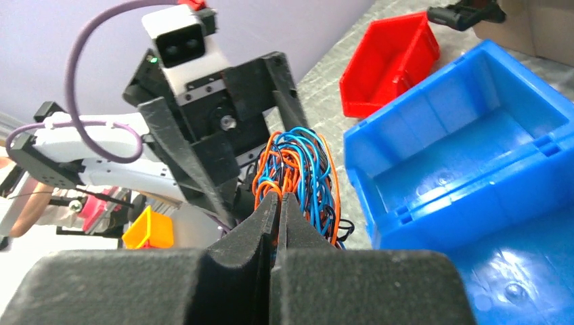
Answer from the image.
Which one's nearer, pixel (157, 187) or pixel (90, 110)?
Answer: pixel (157, 187)
Checking: how far is pixel (461, 211) from my camera right now (cm)? Number only.
Answer: 29.2
Depth estimate for pixel (487, 125), please. Use cm. Number only.
Answer: 40.0
